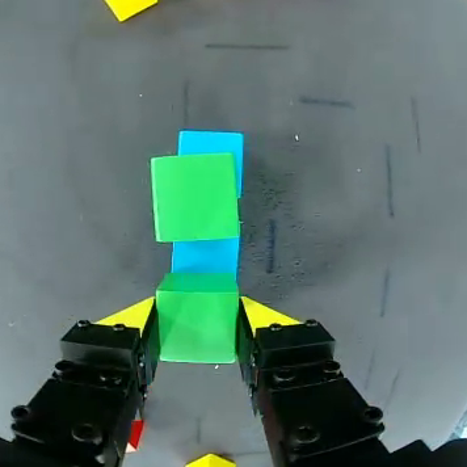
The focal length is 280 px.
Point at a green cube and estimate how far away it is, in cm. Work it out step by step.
Pixel: (194, 186)
Endpoints: (192, 154), (197, 240)
Apparent size = sqrt((197 - 192)^2 + (240 - 154)^2) = 86 px
True size ≈ 2.9 cm
Distance from the camera = focal length * true size / apparent size = 280 * 2.9 / 86 = 9.4 cm
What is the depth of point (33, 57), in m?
0.156
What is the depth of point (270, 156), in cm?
15.2
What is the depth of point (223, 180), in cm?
9.4
